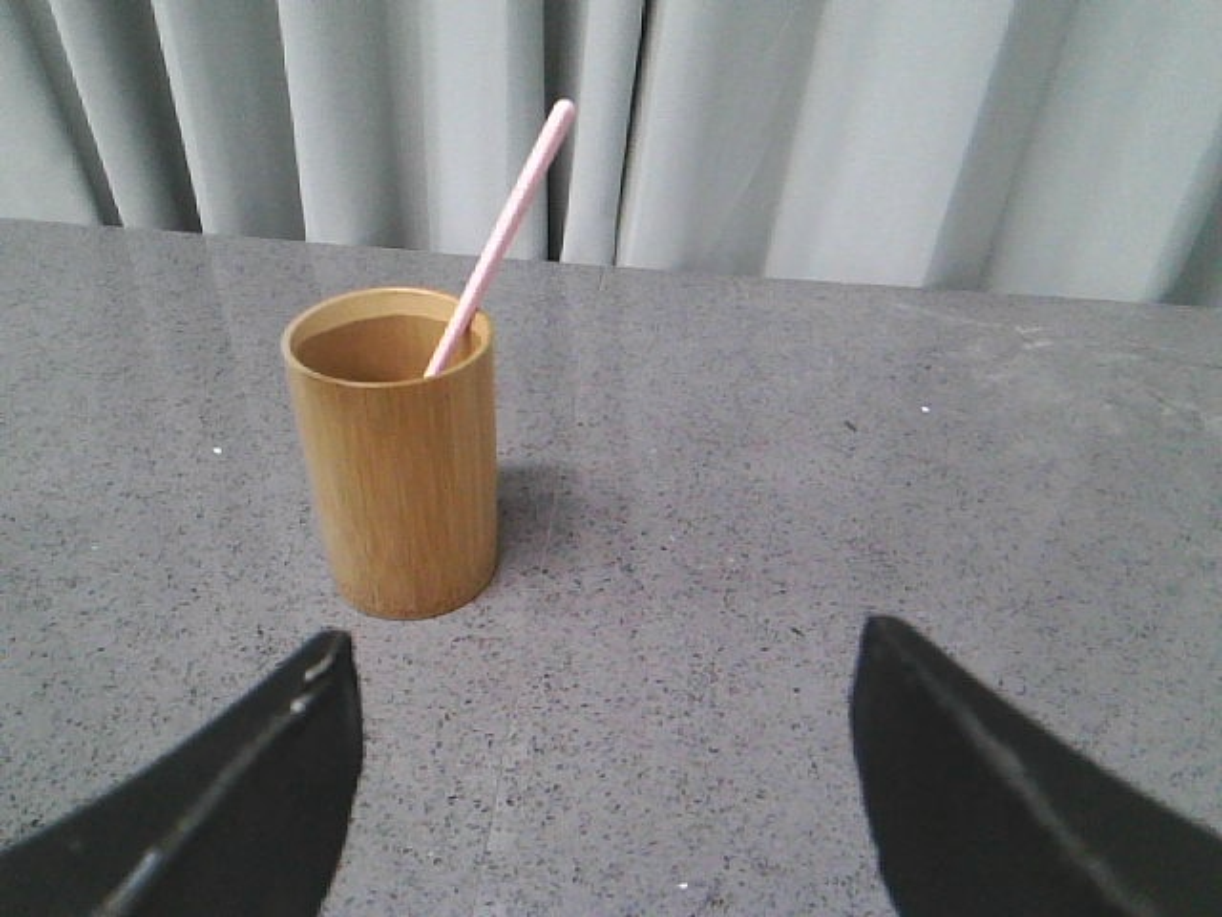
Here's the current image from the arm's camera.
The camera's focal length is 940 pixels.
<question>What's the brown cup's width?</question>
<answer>3.0 in</answer>
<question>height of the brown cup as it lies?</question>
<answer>5.1 in</answer>
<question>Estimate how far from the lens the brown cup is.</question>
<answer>14.6 in</answer>
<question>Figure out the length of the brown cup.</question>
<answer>5.7 in</answer>
